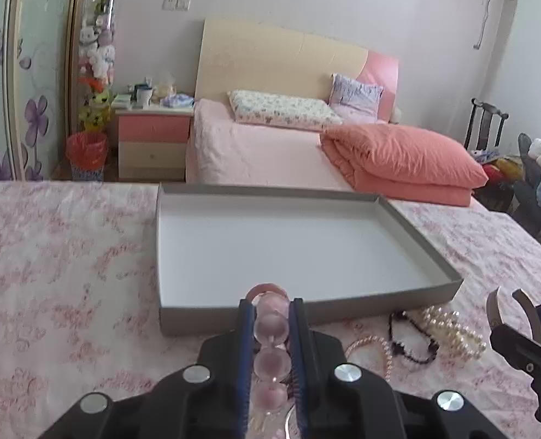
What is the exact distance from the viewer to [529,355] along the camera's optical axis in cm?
13.4

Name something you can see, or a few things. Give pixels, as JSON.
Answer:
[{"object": "pink bead bracelet", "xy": [271, 363]}]

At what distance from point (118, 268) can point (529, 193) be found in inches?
91.14

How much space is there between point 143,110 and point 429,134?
155.8cm

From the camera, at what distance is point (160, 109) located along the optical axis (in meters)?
1.829

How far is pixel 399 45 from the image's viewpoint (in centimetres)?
227.3

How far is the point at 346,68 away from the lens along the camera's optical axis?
2.227 m

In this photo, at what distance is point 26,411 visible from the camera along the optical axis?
15.9 centimetres

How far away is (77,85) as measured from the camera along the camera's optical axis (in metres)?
1.748

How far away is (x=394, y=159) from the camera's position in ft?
4.198

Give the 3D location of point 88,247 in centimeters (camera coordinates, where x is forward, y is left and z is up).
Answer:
(32.6, 19.8, -2.9)

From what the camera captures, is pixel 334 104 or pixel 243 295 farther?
pixel 334 104

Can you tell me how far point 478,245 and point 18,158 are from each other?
1738mm

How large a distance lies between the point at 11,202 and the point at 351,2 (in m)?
2.459

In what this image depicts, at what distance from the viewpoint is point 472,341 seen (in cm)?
28.5

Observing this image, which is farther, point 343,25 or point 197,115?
point 343,25

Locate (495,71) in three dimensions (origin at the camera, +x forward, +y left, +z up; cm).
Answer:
(245.9, -215.5, 143.5)

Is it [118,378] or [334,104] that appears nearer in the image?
[118,378]
